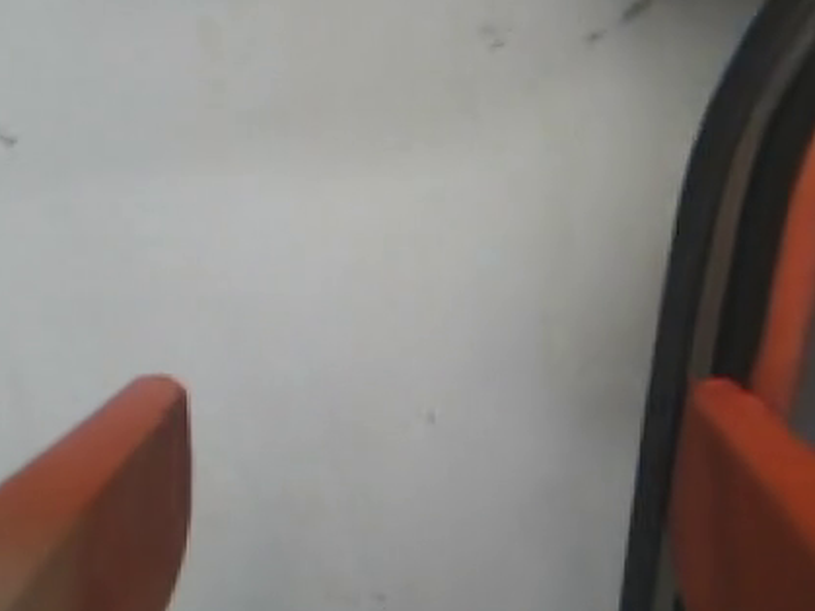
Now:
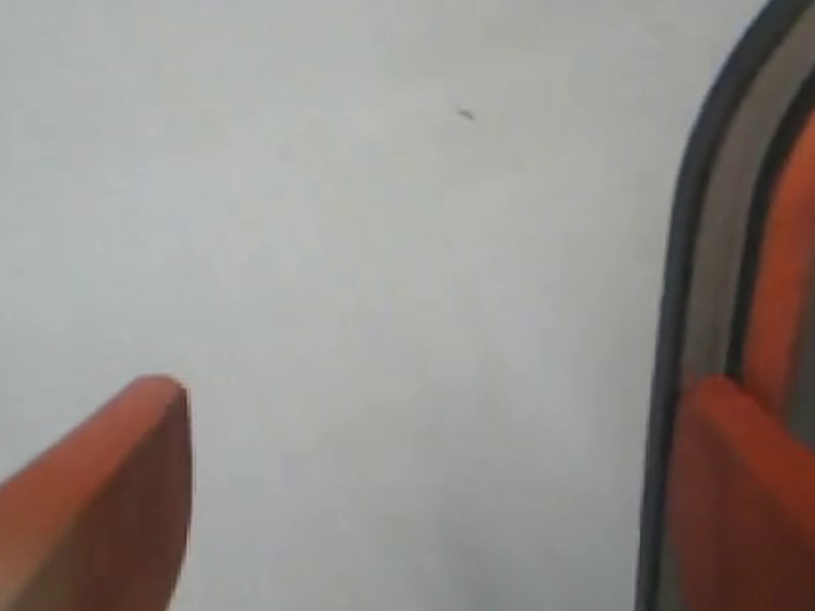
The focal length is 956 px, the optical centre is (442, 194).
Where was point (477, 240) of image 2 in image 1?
[8, 281]
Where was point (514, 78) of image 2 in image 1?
[63, 115]
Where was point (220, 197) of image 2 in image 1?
out of view
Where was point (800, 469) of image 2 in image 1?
on the gripper
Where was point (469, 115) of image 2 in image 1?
[9, 148]
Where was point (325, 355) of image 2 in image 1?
out of view
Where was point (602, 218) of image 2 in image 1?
[147, 268]
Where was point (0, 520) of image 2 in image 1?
on the gripper
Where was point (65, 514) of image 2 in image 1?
on the gripper
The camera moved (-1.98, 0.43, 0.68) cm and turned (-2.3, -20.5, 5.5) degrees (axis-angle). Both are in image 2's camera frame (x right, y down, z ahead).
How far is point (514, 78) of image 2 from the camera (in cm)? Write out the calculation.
Same point in image 1: (63, 115)
Lens distortion: small
Without the rotation = (63, 115) rotated by (2.3, 20.5, -5.5) degrees = (415, 101)
Shift in x = 415 - 514 = -99 px
Pixels from centre = 415 - 442 = -27 px
Depth = (focal length · move right - pixels from centre · move ahead) / shift = (956 · (-1.98) - (-27) · 0.68) / (-99) = (-1892.88 - (-18.36)) / (-99) = -1874.52 / (-99) = 18.9 cm
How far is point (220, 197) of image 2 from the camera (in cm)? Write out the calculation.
Same point in image 1: out of view, so can't triangulate
Depth ≈ 21.7 cm
